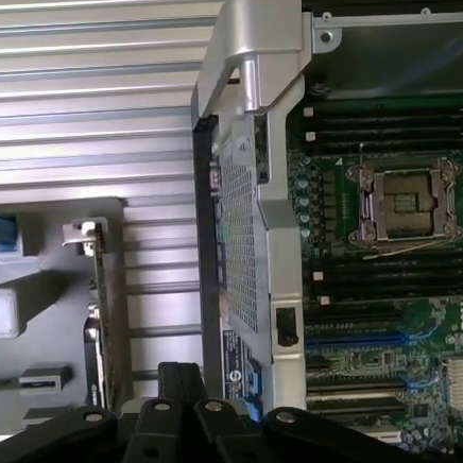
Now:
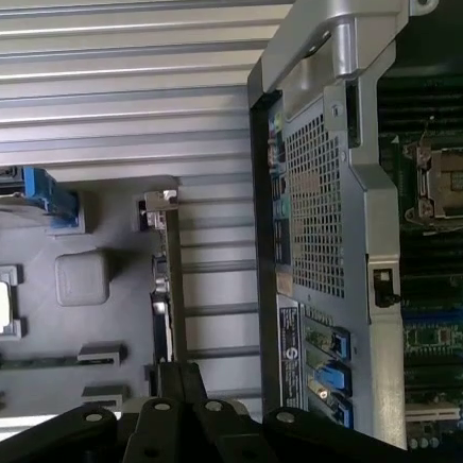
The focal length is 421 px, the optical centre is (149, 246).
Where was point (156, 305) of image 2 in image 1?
[89, 331]
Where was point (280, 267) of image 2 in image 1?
[221, 290]
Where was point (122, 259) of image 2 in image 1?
[66, 281]
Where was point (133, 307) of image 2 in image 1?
[75, 330]
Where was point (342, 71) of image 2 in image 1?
[249, 107]
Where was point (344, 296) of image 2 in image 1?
[257, 331]
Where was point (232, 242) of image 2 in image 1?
[179, 263]
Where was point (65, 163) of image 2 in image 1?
[9, 184]
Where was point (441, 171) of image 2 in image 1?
[384, 194]
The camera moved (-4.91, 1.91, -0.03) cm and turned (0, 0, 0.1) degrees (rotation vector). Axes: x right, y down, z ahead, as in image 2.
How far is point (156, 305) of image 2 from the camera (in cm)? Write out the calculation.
Same point in image 1: (89, 331)
Lens distortion: small
With the camera's turn undone = (89, 331) rotated by (0, 0, -0.1) degrees = (89, 331)
Disparity in x = 89 - 156 = -67 px
Pixels from centre = 89 - 149 = -60 px
Depth = (focal length * move right - pixels from centre * move ahead) / disparity = (421 * (-4.91) - (-60) * (-0.03)) / (-67) = (-2067.11 - 1.8) / (-67) = -2068.91 / (-67) = 30.9 cm
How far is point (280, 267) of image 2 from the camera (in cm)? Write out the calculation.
Same point in image 1: (221, 290)
Lens distortion: small
With the camera's turn undone = (221, 290) rotated by (0, 0, -0.1) degrees = (221, 290)
Disparity in x = 221 - 280 = -59 px
Pixels from centre = 221 - 149 = 72 px
Depth = (focal length * move right - pixels from centre * move ahead) / disparity = (421 * (-4.91) - 72 * (-0.03)) / (-59) = (-2067.11 - (-2.16)) / (-59) = -2064.95 / (-59) = 35.0 cm
